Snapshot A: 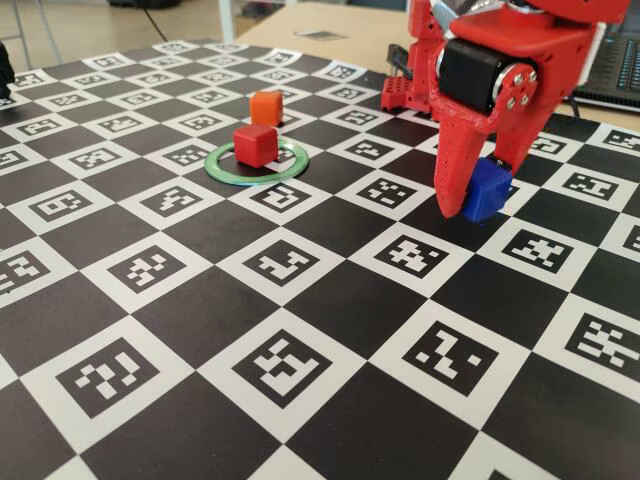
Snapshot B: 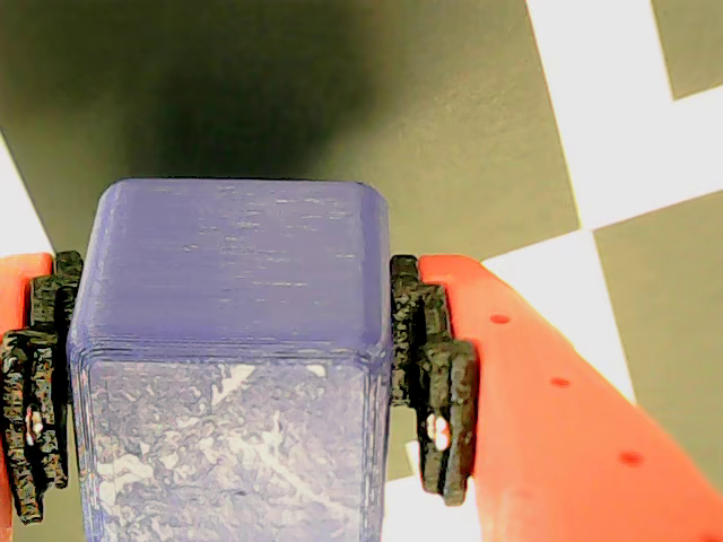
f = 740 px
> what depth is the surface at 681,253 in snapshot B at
7.2 inches
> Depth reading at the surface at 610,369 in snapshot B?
7.6 inches
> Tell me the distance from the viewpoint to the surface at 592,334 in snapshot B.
7.4 inches
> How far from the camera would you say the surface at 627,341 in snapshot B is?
7.5 inches
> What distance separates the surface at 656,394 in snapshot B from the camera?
7.7 inches
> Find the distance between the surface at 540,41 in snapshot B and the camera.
6.4 inches
